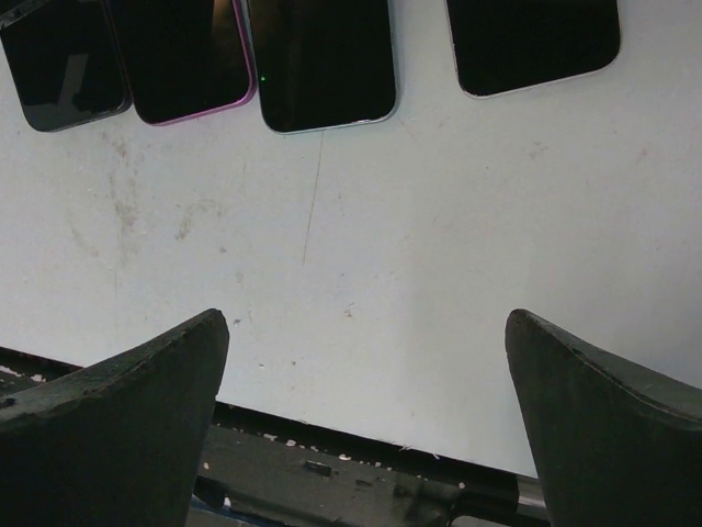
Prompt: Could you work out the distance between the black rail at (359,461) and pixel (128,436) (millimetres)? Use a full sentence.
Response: A string stretched from the black rail at (359,461) to pixel (128,436) would measure 202 millimeters.

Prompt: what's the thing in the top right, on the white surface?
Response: It looks like a smartphone with a dark screen, partly cut off by the top of the frame.

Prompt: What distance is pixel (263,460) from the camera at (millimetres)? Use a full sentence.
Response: Along the camera's viewing axis, pixel (263,460) is 285 millimeters out.

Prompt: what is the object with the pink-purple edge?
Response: It's a phone with a black screen and a pink-purple frame or case.

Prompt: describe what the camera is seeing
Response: Four dark-screened phones sit along the top of a scuffed white surface, with two dark gripper fingers reaching in at the bottom corners and a worn black edge running below.

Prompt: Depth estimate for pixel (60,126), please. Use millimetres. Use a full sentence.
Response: The range from the camera to pixel (60,126) is 274 millimeters.

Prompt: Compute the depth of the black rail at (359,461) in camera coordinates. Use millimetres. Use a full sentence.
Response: The distance between the lens and the black rail at (359,461) is 270 millimeters.

